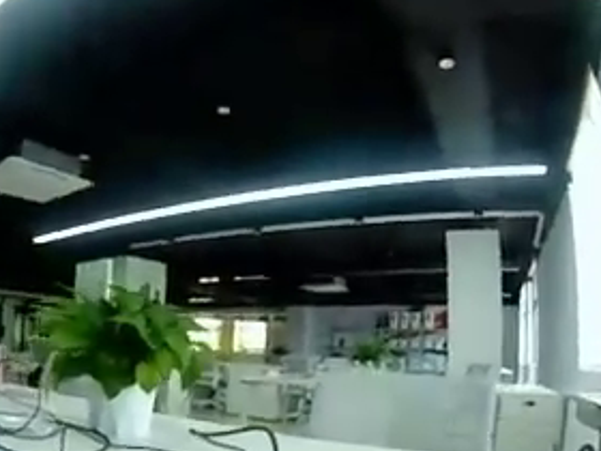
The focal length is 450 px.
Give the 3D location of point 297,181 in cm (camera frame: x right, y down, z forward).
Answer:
(-2.1, -41.7, 434.1)

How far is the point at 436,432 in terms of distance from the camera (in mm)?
914

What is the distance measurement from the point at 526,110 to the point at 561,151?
74.2 centimetres

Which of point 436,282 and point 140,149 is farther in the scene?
point 436,282

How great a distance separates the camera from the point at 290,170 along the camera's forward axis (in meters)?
4.21

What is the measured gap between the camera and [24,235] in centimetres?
488.4

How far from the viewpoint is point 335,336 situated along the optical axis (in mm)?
5227

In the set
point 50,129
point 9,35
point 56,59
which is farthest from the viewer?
point 50,129

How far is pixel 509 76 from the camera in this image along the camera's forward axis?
9.227 ft

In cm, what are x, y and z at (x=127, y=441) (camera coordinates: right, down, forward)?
(-32.6, 41.5, 76.3)

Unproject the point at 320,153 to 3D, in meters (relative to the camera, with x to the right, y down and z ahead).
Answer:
(0.191, -0.623, 3.931)

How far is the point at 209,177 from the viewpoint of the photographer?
4.28 meters

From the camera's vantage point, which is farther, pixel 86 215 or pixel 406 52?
pixel 86 215

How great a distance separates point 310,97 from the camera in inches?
127.33

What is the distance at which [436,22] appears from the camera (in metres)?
2.46

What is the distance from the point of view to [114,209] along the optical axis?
183.92 inches

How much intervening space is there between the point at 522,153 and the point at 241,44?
2533 millimetres

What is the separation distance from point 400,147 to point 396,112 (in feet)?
1.63

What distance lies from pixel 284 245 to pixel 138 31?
10.673ft

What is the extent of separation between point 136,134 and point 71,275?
252.4 centimetres

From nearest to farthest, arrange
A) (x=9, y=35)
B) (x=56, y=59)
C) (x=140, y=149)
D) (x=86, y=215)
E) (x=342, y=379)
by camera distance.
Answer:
(x=342, y=379) < (x=9, y=35) < (x=56, y=59) < (x=140, y=149) < (x=86, y=215)

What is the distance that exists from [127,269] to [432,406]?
479.2cm

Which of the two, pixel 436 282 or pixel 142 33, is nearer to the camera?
pixel 142 33
